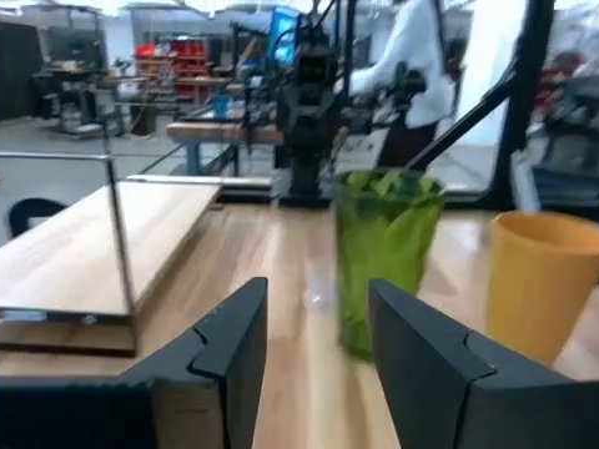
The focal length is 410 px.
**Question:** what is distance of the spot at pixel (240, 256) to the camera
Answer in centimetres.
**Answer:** 55.4 centimeters

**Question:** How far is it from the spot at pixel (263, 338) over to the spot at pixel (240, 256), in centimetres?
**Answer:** 46.6 centimeters

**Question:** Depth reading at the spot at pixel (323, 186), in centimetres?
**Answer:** 76.7 centimeters

